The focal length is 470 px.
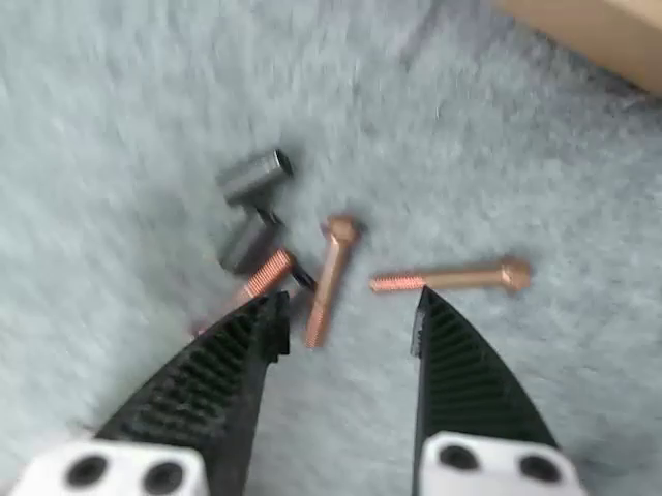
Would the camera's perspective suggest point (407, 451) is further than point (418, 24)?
Yes

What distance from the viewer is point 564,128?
0.212m

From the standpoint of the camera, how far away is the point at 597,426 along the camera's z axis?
9.88 inches

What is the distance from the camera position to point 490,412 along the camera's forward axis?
89mm

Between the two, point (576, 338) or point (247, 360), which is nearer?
point (247, 360)

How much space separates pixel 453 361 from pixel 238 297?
17.2cm

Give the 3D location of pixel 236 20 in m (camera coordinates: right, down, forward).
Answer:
(-0.041, -0.103, 0.220)

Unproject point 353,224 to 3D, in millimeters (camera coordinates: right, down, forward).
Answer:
(15, -9, 233)

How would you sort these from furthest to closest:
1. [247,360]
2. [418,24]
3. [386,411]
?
[386,411]
[418,24]
[247,360]

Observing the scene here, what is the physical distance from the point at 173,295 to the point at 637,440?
0.265 metres

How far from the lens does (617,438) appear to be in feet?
0.827

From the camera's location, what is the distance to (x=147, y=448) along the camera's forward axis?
79 millimetres

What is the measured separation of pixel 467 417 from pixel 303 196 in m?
0.165

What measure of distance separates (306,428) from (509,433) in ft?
0.687

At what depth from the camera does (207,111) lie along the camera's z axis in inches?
9.25

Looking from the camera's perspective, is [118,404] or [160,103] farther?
[118,404]

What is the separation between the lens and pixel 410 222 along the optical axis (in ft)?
0.766

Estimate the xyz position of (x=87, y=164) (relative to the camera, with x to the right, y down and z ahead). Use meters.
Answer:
(-0.126, -0.041, 0.251)

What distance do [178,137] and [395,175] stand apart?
4.41 inches

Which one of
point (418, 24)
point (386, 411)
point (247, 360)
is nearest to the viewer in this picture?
point (247, 360)

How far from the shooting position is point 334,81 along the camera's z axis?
221 mm

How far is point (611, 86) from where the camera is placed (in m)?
0.205
